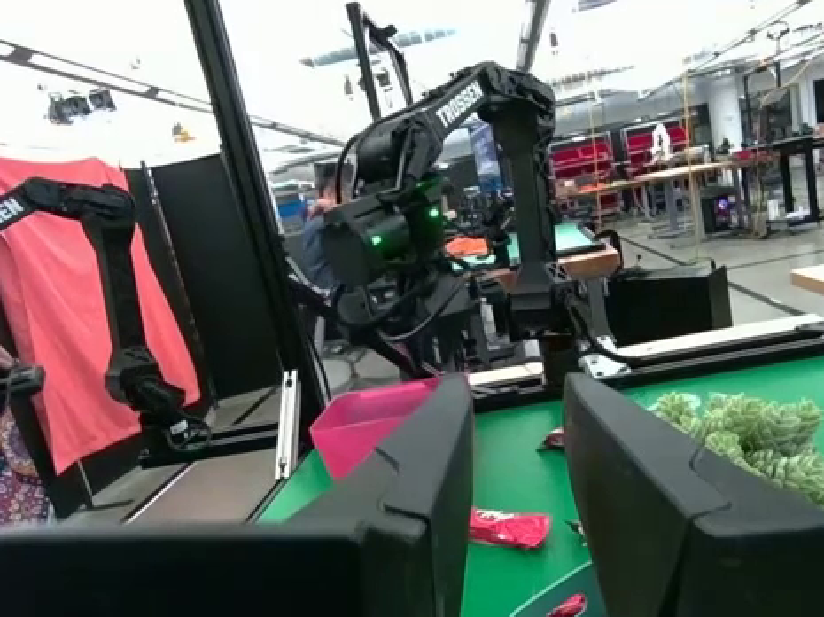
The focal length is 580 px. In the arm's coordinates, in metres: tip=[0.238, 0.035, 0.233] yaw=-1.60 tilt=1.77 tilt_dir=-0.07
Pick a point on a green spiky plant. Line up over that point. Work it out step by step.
Green spiky plant: at (750, 429)
Going straight down, the gripper lands: below the image
Offset right in the image ≈ 0.127 m
Offset up in the image ≈ 0.192 m
Image right, in the arm's axes = (cos(yaw), sin(yaw)) = (cos(-1.60), sin(-1.60)) = (-0.029, -1.000)
Image up, in the arm's axes = (-sin(yaw), cos(yaw)) = (1.000, -0.029)
Move = offset right × image right + offset up × image up = 0.127 × (-0.029, -1.000) + 0.192 × (1.000, -0.029) = (0.188, -0.133) m
New position = tip + move = (0.238, 0.035) + (0.188, -0.133) = (0.426, -0.098) m
Distance to move = √(0.188² + (-0.133)²) = 0.230 m
Already lined up (within 0.02 m)? 0.230 ≥ 0.02, so no
